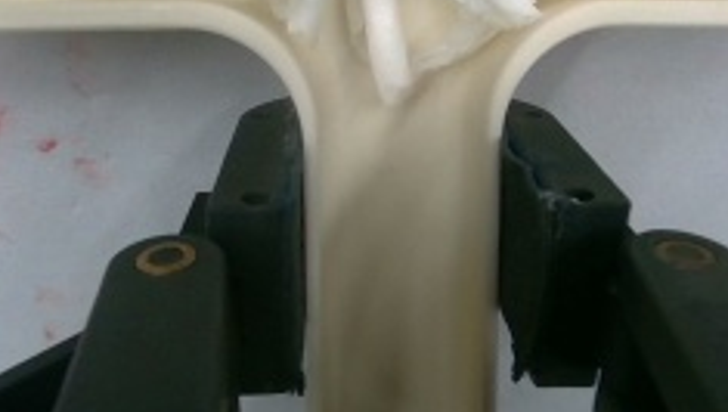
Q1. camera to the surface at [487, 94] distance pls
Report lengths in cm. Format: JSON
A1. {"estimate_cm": 8.4}

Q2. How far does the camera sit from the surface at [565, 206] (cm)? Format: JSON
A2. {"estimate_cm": 6.7}

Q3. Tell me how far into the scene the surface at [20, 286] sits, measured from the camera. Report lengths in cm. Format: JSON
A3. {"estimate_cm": 11.1}

